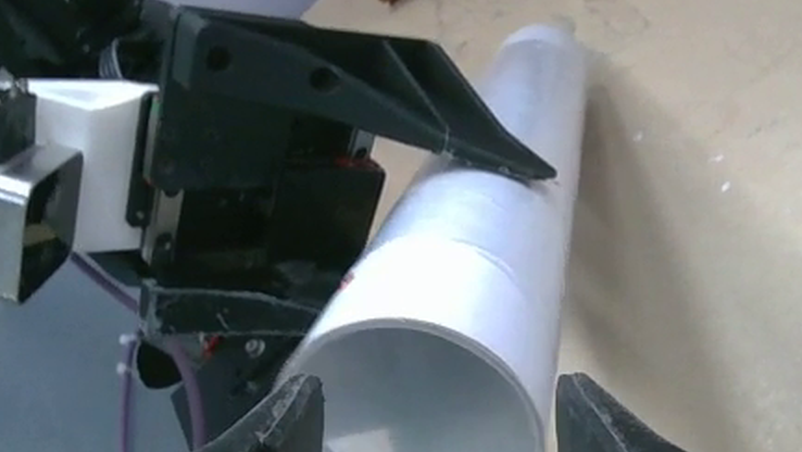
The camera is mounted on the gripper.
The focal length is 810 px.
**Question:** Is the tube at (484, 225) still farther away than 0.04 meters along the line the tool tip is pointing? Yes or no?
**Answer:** yes

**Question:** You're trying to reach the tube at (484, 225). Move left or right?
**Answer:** right

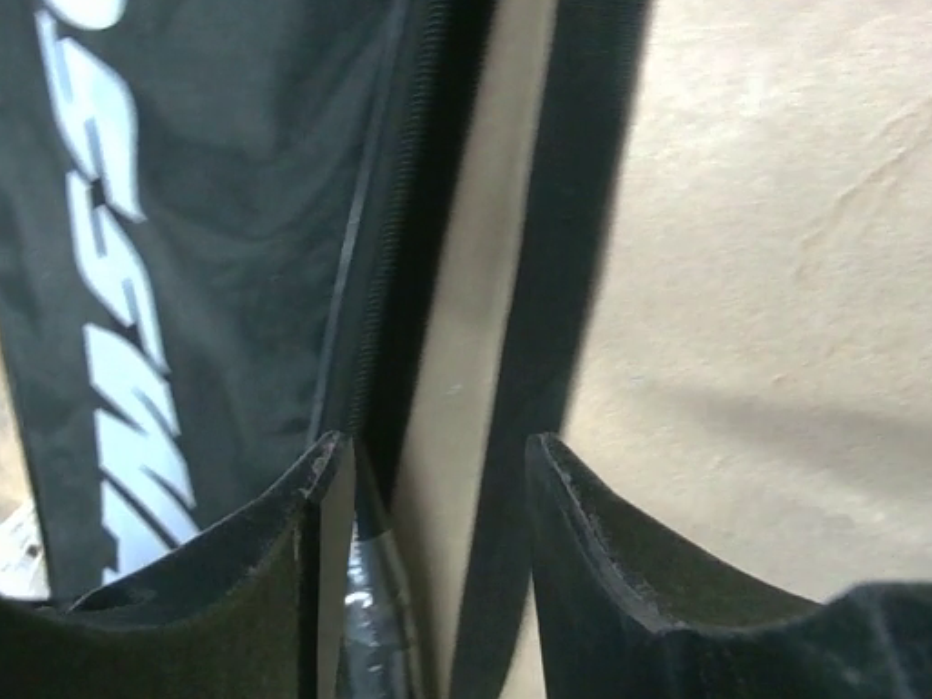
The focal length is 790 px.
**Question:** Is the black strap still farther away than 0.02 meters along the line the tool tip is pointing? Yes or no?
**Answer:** yes

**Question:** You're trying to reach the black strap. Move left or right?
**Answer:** right

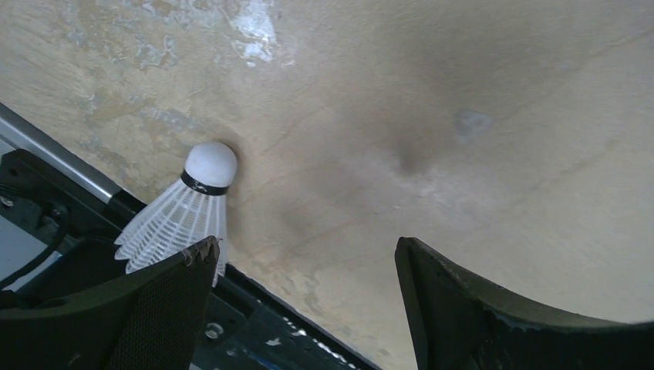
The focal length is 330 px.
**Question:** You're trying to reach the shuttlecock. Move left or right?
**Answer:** left

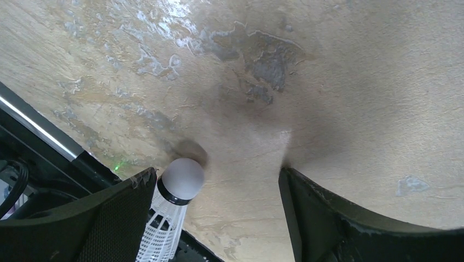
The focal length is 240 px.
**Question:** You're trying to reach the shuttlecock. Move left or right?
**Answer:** left

